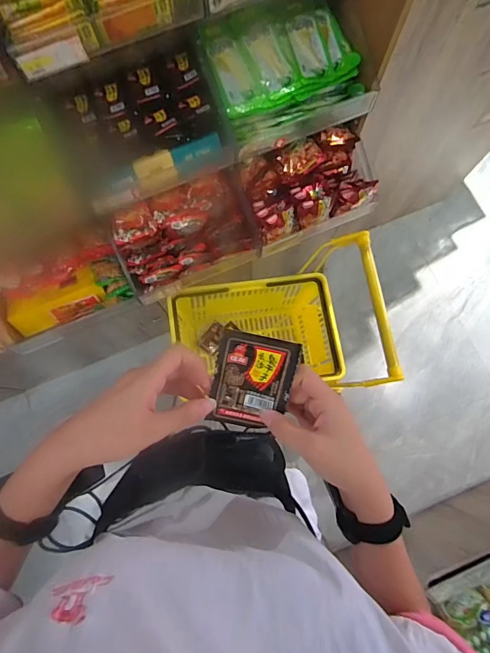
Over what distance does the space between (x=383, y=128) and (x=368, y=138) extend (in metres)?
0.040

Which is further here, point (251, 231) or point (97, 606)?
point (251, 231)

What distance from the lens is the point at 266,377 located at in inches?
14.74

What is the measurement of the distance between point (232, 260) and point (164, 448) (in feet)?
1.746

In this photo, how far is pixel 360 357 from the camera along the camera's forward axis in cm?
149.4

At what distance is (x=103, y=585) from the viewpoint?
0.882ft

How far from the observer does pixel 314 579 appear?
1.017 ft

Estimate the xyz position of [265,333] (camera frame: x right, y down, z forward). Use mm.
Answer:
(64, 20, 1261)

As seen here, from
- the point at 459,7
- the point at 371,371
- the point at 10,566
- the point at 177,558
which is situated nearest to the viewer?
the point at 177,558

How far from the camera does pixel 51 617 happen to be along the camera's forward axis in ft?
0.824

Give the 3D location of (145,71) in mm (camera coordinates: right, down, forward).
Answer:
(-192, -494, 793)

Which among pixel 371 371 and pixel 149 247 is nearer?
pixel 149 247

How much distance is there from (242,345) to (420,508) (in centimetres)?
138.8

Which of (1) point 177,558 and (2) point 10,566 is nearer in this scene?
(1) point 177,558

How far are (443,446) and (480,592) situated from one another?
0.692 meters

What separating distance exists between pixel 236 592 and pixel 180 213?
30.07 inches

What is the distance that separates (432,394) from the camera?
1.460m

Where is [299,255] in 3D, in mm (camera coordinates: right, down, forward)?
(167, -221, 1265)

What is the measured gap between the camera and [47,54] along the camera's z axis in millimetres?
592

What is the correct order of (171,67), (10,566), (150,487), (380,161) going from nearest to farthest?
(10,566)
(150,487)
(171,67)
(380,161)

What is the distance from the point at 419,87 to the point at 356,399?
37.91 inches

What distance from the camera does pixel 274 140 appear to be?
79.8cm

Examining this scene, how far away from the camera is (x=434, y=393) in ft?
4.795
